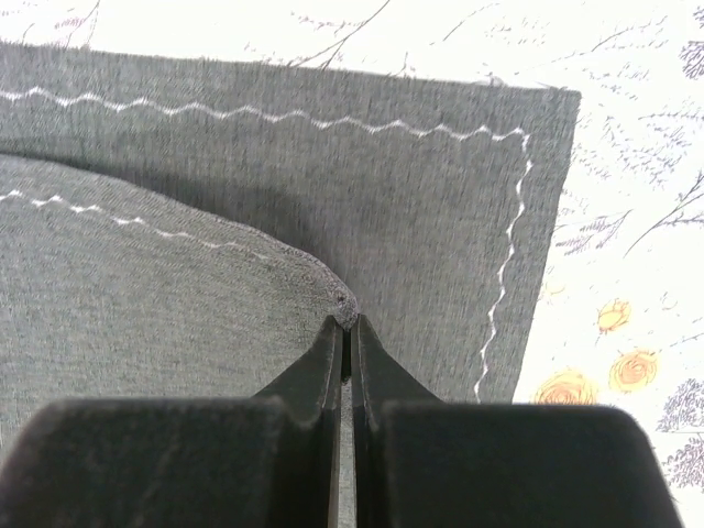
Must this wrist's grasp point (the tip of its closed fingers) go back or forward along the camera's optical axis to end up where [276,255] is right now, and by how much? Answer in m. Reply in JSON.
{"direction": "forward", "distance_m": 0.033}

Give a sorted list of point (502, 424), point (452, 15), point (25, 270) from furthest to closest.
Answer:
point (25, 270), point (452, 15), point (502, 424)

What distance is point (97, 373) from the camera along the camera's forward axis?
0.23 m

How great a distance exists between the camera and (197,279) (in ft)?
0.67

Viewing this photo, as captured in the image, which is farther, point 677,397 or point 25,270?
point 677,397

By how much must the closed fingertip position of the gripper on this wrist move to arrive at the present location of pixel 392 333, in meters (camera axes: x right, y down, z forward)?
(0.023, 0.016, 0.083)

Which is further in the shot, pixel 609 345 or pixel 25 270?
pixel 609 345

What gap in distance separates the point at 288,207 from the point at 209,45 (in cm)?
7.7

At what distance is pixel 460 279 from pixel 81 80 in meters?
0.20

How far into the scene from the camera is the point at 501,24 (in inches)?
7.26

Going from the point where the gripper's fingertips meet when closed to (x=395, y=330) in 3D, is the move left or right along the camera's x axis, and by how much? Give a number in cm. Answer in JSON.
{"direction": "right", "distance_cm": 2.4}

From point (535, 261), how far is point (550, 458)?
0.670ft

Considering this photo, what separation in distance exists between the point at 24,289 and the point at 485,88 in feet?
0.81

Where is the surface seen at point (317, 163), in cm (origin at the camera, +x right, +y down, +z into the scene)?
(-1.6, -4.9, 20.2)

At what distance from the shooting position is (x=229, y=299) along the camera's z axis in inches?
8.16

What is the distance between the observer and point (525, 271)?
221 millimetres

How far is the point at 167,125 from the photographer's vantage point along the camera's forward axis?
0.20m

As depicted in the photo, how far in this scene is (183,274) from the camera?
205 millimetres

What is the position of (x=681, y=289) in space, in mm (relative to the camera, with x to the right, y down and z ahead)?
(174, 11, 226)

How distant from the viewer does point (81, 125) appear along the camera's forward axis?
0.20 m

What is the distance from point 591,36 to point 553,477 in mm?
214

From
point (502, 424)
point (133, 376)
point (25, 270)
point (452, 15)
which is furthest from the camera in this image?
point (133, 376)

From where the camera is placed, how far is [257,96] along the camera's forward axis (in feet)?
0.63

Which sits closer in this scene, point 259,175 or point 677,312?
point 259,175

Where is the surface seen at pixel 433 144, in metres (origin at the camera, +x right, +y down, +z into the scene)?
(0.038, -0.058, 0.200)

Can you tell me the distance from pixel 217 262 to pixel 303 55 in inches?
3.90

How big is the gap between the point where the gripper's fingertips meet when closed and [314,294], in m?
0.04
